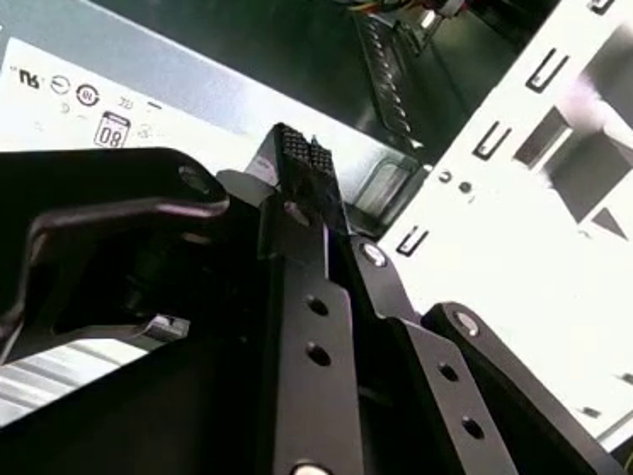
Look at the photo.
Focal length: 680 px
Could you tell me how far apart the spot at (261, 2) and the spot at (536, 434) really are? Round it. 20 centimetres
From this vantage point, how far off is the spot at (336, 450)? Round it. 7 centimetres
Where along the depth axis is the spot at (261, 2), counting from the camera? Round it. 26 centimetres
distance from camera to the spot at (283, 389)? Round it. 8 centimetres
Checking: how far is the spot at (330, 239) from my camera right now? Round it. 14 centimetres
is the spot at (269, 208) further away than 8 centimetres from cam yes
